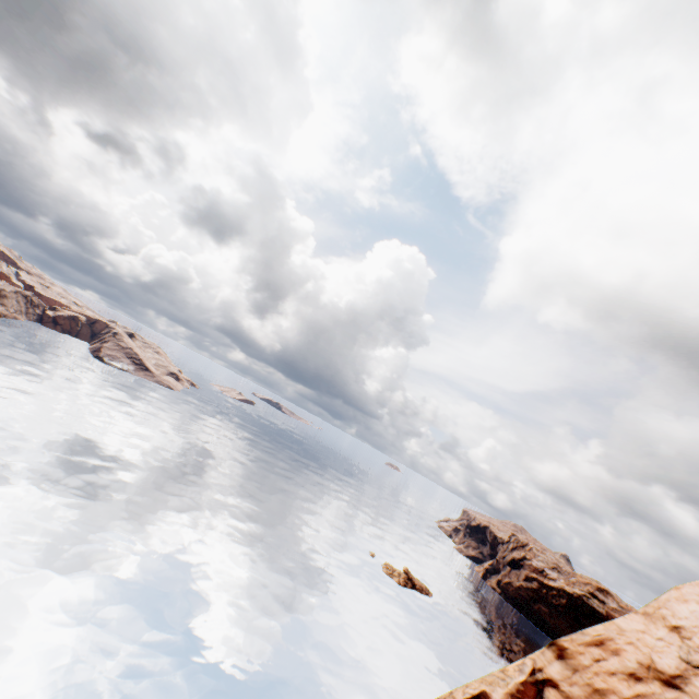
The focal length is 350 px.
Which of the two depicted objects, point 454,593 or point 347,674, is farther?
point 454,593

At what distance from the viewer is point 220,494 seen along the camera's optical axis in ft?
200

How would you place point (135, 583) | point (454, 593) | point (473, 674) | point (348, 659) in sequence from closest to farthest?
point (135, 583), point (348, 659), point (473, 674), point (454, 593)

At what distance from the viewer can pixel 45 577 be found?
2777 centimetres

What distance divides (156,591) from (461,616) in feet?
185

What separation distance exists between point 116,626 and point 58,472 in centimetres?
2411

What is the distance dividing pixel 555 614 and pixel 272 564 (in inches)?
2761

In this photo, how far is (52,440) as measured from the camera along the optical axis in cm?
4900

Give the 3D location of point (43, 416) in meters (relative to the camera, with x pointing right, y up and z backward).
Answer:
(-47.85, -10.49, -54.59)

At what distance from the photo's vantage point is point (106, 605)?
92.3 ft

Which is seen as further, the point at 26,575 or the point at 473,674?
the point at 473,674

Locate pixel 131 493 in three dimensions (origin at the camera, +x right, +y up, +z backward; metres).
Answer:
(-28.93, -19.07, -46.41)

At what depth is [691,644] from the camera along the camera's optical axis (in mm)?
33719

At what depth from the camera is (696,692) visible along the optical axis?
3078 cm

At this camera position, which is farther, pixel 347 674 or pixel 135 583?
pixel 347 674

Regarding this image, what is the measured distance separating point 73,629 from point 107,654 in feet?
10.1

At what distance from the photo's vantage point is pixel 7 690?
1962 cm

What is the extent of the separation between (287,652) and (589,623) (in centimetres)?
7246

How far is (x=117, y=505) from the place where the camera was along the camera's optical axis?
4209cm

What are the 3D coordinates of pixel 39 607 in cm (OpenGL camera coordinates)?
(-2230, -1860, -2517)

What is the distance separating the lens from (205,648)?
29.1 metres

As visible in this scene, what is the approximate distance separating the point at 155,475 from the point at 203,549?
1852 centimetres

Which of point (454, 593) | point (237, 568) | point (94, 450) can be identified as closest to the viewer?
point (237, 568)
